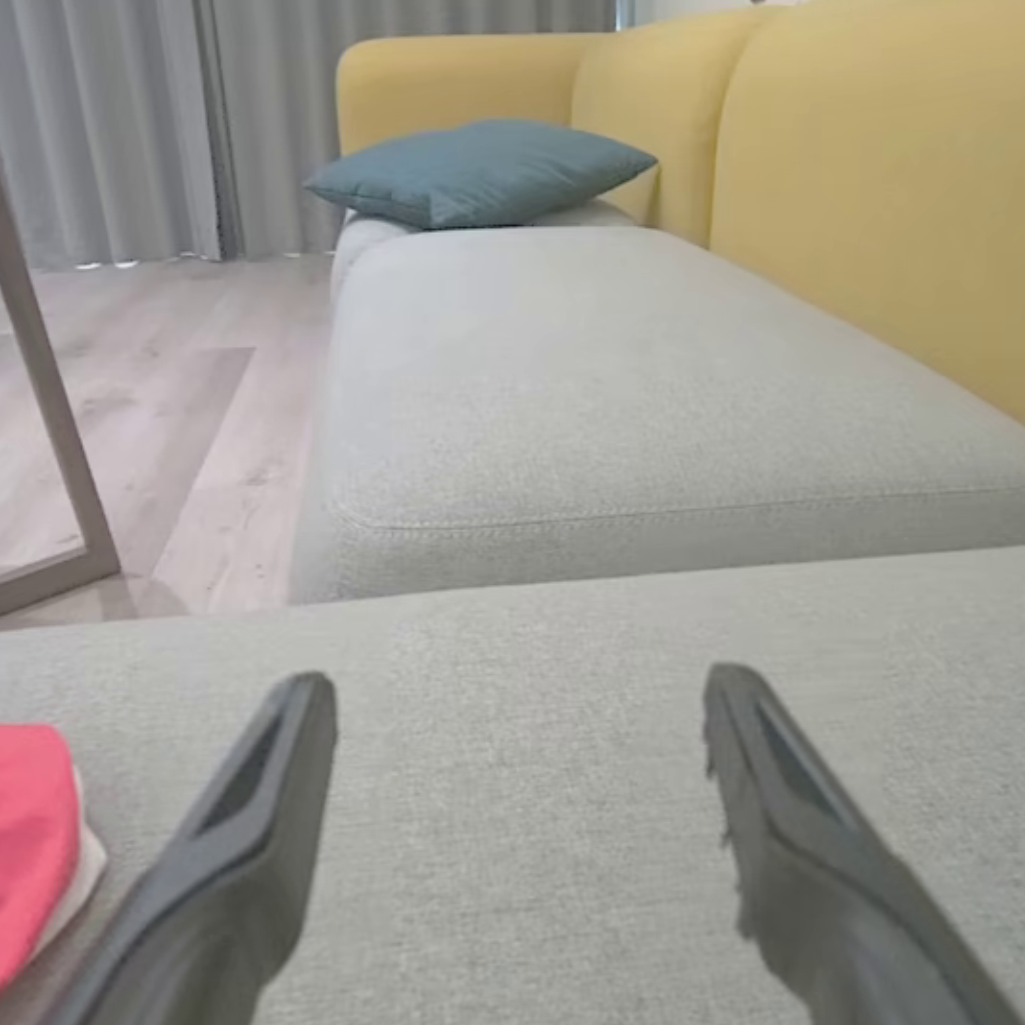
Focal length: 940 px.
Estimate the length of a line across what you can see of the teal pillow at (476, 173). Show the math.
Physical size ≈ 65.7 cm
Endpoints: (306, 187), (656, 160)
Size in pixels = √((656 − 306)² + (187 − 160)²) = 351 px
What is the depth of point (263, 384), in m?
2.04
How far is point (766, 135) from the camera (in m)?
1.30
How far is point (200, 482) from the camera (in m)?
1.55
